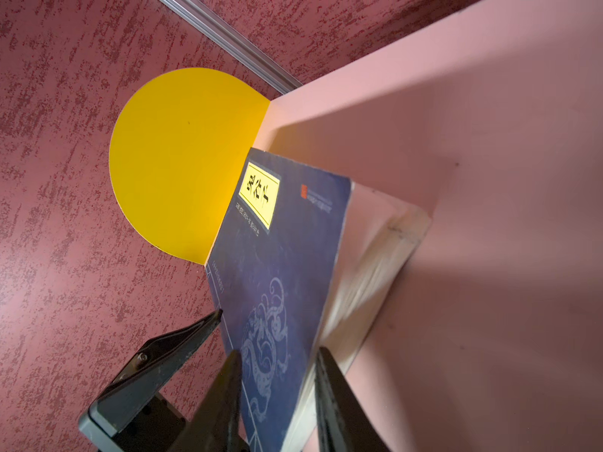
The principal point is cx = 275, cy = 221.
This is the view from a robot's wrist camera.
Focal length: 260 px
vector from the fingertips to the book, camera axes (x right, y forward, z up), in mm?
(17, 7, 41)

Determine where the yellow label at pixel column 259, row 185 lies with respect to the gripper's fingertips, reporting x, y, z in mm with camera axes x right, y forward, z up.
(-9, 92, 74)

